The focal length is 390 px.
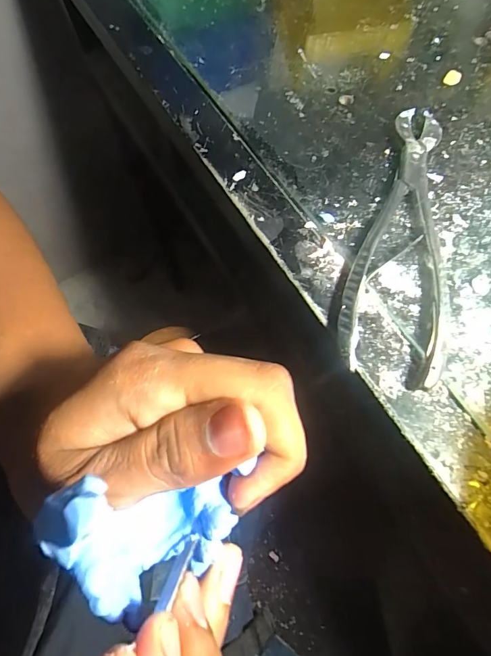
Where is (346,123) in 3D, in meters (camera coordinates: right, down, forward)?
(0.073, -0.147, 0.283)

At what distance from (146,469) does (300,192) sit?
20.7 cm

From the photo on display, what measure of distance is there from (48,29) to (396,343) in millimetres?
696

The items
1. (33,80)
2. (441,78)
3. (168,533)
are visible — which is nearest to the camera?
(168,533)

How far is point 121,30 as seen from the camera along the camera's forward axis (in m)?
0.332

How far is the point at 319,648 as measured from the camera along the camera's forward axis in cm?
42.8

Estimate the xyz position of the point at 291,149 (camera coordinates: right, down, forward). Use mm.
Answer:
(32, -125, 276)

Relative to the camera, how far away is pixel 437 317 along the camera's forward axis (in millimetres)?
216

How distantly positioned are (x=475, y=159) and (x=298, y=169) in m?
0.120

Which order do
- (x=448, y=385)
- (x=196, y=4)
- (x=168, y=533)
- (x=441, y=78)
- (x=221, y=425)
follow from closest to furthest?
(x=221, y=425) → (x=168, y=533) → (x=448, y=385) → (x=441, y=78) → (x=196, y=4)

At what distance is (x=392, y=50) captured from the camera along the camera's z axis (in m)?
0.311

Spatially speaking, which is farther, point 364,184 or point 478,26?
point 478,26

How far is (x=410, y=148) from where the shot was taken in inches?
10.30

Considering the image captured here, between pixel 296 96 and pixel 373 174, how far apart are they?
0.294ft

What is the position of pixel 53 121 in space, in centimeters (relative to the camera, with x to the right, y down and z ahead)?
(-33.5, -35.9, 68.0)

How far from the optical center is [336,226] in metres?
0.251

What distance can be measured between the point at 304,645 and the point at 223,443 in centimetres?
45.0

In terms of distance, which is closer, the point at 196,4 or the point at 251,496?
the point at 251,496

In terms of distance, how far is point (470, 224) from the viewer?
0.818 ft

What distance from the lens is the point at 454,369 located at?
0.215 meters

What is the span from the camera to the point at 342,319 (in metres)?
0.217

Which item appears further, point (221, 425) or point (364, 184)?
point (364, 184)

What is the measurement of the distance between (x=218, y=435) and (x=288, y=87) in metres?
0.285
